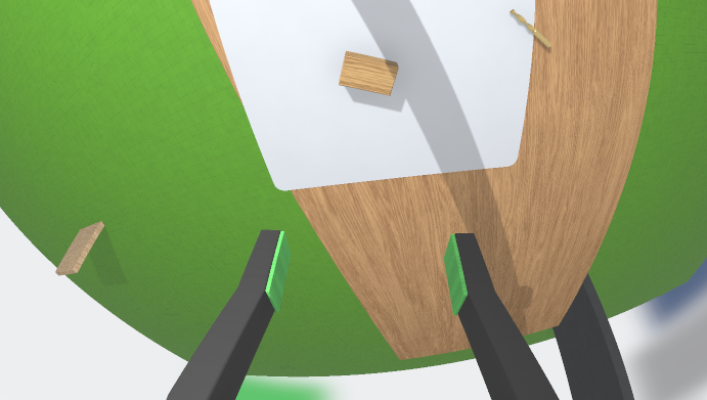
How far does the camera sit from the surface at column 395, row 277 in cm?
64.7 cm.
What's the distance between the surface at column 132, row 205 and the block near column 368, row 73 in cm?
219.7 cm.
distance camera the block near column 368, row 73
[cm]
32.9 cm.
Estimate the camera's range to the surface at column 571, row 280. [cm]
68.8 cm.
What's the z-distance of the surface at column 289, row 103 from the camera in cm?
38.1 cm.
